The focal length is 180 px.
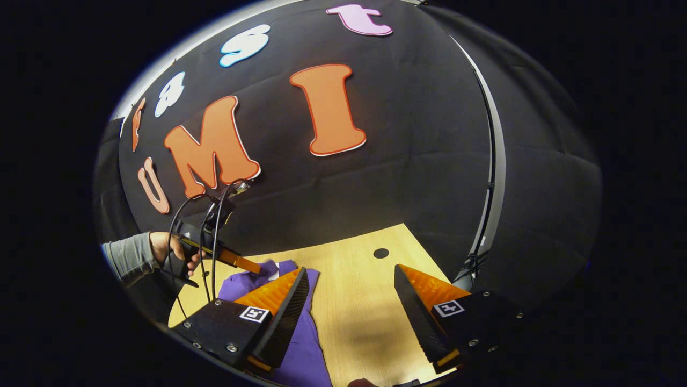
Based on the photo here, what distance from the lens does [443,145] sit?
49.6cm

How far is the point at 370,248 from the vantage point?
1.946 feet

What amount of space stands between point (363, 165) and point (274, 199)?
0.308 meters

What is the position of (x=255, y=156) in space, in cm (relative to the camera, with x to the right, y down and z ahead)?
(-25.5, -13.9, 43.7)

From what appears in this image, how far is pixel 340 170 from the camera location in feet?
1.680

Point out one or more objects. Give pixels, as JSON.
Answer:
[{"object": "grey sleeve", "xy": [128, 256]}]

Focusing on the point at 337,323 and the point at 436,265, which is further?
the point at 436,265

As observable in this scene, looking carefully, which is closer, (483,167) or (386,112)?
(386,112)

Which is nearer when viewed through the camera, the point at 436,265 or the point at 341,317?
the point at 341,317

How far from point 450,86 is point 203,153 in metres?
0.845

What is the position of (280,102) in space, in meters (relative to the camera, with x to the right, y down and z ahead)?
(-0.169, -0.291, 0.371)

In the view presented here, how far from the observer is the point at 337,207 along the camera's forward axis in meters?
0.587

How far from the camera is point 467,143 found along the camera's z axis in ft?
1.605

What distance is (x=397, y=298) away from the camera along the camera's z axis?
0.347 meters

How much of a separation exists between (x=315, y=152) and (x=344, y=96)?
0.659ft

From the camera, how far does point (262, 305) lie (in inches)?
3.19

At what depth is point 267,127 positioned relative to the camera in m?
0.402

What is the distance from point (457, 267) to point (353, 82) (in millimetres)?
1050
